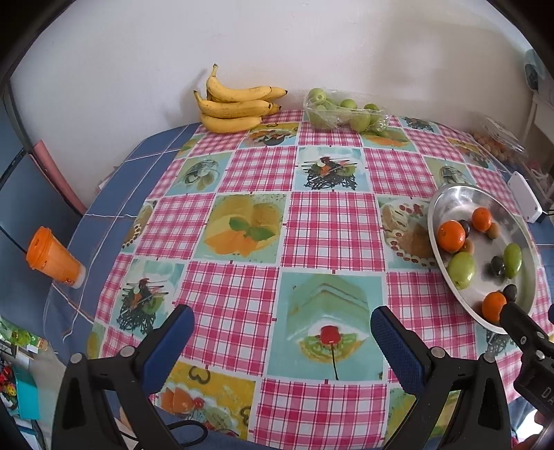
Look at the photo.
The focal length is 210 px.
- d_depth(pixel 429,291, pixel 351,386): 38 mm
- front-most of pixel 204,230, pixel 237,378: pixel 237,378
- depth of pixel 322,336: 194 mm
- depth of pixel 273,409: 157 mm
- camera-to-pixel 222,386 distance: 175 mm
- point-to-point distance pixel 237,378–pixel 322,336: 96 mm
